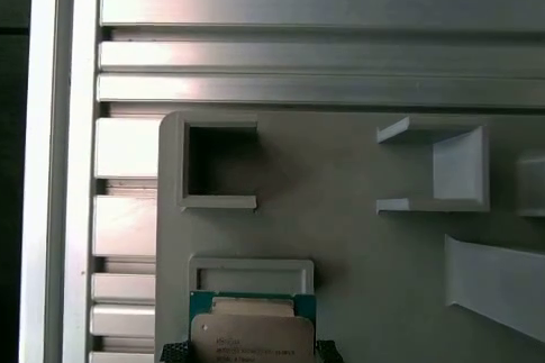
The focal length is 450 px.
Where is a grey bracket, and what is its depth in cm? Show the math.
Location: (459, 139)
Edge pixels: (433, 117), (433, 210)
Size in the image = 210 - 117 = 93 px
Actual size ≈ 3.8 cm
Distance = focal length × actual size / size in the image = 450 × 3.8 / 93 = 18.4 cm
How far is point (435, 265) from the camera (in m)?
0.215
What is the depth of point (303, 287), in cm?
20.5
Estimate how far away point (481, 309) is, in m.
0.188
